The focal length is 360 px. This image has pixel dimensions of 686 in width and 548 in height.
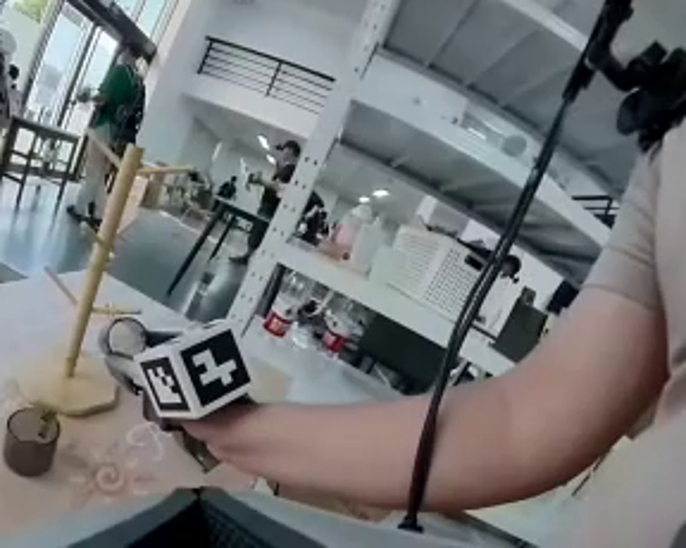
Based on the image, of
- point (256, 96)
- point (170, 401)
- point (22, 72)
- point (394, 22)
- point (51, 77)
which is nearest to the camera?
point (170, 401)

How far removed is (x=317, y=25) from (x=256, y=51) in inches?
44.05

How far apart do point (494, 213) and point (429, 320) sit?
652 mm

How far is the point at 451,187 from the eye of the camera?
4.449 ft

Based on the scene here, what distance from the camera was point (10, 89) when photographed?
2226 mm

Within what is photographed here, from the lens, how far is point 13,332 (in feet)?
1.295

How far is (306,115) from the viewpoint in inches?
227.33

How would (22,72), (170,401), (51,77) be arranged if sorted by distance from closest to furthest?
(170,401), (22,72), (51,77)

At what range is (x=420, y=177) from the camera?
1439mm

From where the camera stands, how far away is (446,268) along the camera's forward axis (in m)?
1.154

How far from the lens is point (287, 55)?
5.684 meters

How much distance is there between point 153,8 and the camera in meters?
4.480

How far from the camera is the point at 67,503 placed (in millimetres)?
235

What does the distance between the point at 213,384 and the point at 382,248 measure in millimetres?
800

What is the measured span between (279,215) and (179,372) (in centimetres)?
64.3

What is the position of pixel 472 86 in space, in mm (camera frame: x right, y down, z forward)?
(531, -712, 1405)

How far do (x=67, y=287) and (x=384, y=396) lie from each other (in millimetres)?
1157

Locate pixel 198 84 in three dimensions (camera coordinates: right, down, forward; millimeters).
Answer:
(-2236, -3345, 5568)

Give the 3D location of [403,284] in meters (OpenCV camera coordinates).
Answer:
(0.198, 0.033, 1.231)

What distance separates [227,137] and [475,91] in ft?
16.354

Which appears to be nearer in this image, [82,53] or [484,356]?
[484,356]

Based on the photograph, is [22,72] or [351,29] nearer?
[22,72]

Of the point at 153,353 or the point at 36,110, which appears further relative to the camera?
the point at 36,110
